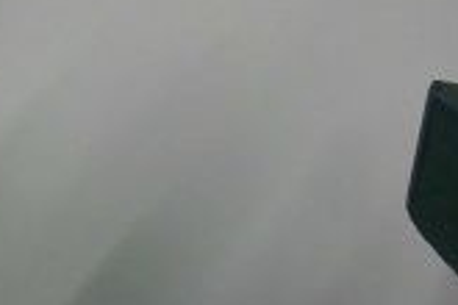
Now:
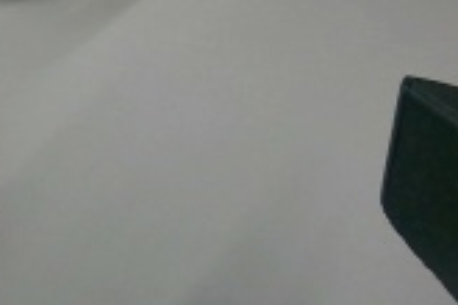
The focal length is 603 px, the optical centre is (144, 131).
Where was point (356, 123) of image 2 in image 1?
[369, 29]
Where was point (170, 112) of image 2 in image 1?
[158, 19]
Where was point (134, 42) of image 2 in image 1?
out of view
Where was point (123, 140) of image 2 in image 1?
[104, 51]
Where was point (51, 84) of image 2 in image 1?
out of view
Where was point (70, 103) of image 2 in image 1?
[48, 12]
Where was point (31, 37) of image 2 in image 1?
out of view
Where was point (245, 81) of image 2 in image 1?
out of view
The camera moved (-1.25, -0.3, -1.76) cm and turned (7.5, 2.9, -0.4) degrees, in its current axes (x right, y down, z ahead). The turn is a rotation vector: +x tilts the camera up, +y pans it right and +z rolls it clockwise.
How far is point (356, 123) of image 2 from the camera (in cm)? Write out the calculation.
In image 1: (369, 29)
Lens distortion: small
With the camera's turn undone = (369, 29) rotated by (-7.5, -2.9, 0.4) degrees = (333, 111)
Shift in x = 333 − 356 = -23 px
Pixels from centre = 333 − 144 = 189 px
Depth = (focal length × move right − pixels from centre × move ahead) ÷ shift = (603 × (-1.25) − 189 × (-1.76)) ÷ (-23) = (-753.75 − (-332.64)) ÷ (-23) = -421.11 ÷ (-23) = 18.3 cm
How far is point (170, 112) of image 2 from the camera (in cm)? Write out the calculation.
In image 1: (158, 19)
Lens distortion: small
With the camera's turn undone = (158, 19) rotated by (-7.5, -2.9, 0.4) degrees = (128, 99)
Shift in x = 128 − 170 = -42 px
Pixels from centre = 128 − 144 = -16 px
Depth = (focal length × move right − pixels from centre × move ahead) ÷ shift = (603 × (-1.25) − (-16) × (-1.76)) ÷ (-42) = (-753.75 − 28.16) ÷ (-42) = -781.91 ÷ (-42) = 18.6 cm
